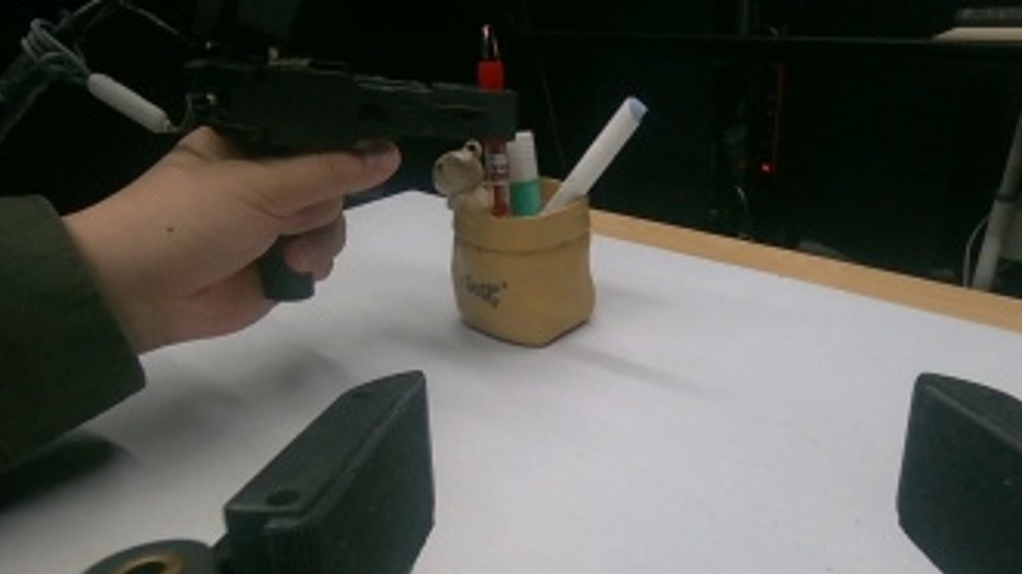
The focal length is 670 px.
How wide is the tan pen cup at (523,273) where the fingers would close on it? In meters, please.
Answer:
0.078 meters.
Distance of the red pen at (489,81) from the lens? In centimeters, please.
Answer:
33.7 centimeters.
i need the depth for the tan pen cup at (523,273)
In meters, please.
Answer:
0.360 meters.
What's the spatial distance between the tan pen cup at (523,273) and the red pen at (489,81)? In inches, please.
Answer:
3.8 inches.
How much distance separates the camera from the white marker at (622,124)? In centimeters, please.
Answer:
33.5 centimeters.
